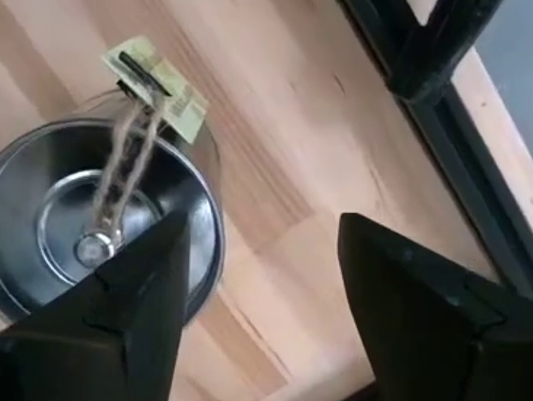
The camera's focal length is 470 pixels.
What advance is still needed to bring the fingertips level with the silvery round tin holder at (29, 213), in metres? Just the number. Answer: 0.027
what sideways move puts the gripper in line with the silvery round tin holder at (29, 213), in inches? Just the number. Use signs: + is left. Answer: +2.7
